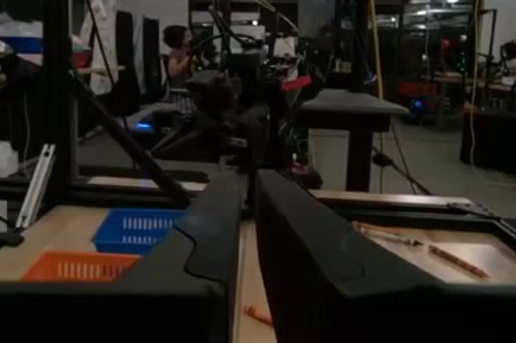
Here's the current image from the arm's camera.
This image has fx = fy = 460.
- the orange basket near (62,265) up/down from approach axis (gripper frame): 27.0 cm down
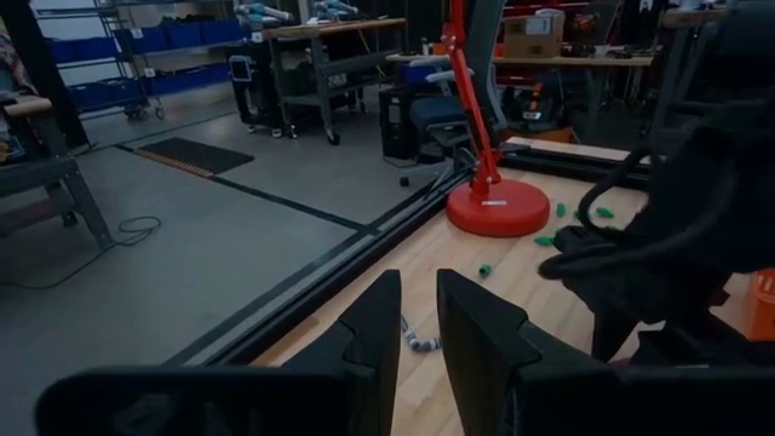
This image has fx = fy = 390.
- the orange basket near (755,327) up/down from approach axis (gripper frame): 14.6 cm down
